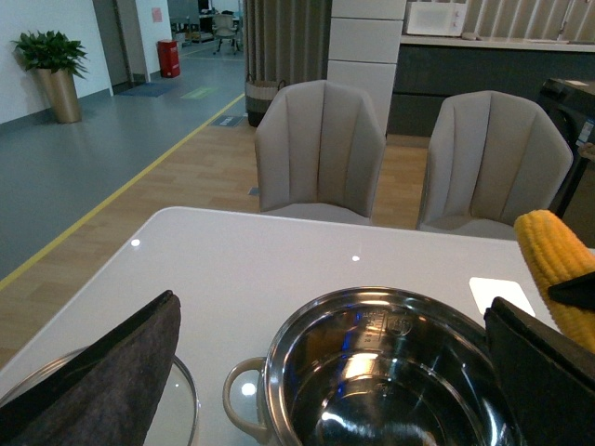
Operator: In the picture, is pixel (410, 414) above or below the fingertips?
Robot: below
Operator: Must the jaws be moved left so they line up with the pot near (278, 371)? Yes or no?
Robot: yes
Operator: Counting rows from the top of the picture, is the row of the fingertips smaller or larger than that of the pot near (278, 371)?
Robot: smaller
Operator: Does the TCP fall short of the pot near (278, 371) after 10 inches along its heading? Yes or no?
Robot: no
